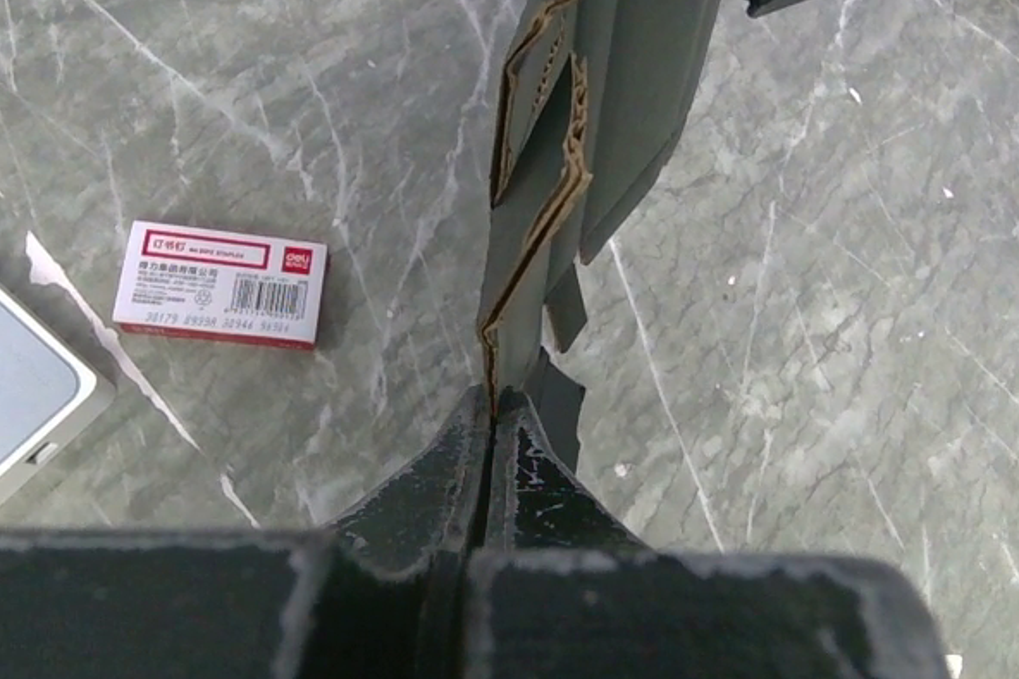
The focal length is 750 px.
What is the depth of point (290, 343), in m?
0.271
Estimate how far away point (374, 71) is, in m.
0.317
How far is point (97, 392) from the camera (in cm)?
24.5
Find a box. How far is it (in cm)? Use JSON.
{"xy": [212, 285], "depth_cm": 26.4}
